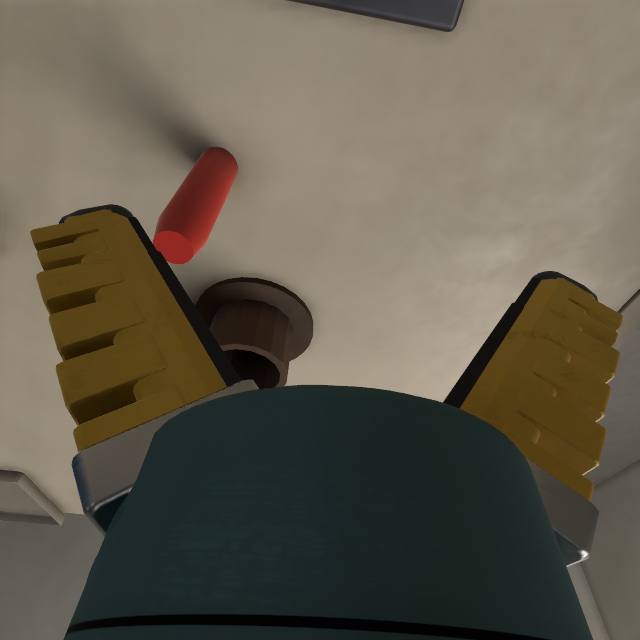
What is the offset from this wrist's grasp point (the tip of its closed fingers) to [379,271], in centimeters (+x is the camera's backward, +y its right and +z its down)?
(-29.5, 6.1, -4.1)

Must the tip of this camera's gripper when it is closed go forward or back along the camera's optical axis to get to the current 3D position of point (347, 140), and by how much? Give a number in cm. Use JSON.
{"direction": "forward", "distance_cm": 20.0}

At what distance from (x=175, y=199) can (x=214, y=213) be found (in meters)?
0.028

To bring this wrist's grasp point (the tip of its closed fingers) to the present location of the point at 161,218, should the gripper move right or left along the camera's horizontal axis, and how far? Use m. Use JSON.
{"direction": "left", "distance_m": 0.108}

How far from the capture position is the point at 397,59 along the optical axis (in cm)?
27.6

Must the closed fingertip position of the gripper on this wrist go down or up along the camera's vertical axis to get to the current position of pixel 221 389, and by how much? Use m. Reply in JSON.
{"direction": "down", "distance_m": 0.024}

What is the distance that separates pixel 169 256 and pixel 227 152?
0.424ft

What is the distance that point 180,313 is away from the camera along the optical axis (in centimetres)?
7.8

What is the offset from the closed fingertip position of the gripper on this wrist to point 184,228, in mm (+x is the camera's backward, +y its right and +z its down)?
(-123, -91, -46)

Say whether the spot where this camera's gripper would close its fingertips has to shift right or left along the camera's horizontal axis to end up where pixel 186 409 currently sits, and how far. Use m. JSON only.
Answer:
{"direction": "left", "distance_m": 0.025}

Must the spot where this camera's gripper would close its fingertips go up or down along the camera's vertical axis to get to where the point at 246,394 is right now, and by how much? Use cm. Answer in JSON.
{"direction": "down", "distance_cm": 2.2}

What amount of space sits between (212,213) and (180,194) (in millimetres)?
24

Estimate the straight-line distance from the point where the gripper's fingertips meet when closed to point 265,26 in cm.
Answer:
24.9

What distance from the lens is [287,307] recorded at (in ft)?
1.454

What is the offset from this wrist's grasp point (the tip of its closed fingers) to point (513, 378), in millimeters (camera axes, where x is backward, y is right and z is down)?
(41, 35, 24)

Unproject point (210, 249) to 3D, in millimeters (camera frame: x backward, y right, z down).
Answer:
(-401, -117, -75)

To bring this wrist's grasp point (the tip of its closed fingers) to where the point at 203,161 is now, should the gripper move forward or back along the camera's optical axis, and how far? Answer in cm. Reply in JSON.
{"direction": "forward", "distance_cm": 18.6}

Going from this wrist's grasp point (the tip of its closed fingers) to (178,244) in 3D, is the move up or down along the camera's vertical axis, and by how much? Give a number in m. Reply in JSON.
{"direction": "up", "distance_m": 0.036}

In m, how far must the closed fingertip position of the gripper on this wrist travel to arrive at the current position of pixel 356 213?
0.265

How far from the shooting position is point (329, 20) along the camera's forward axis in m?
0.262
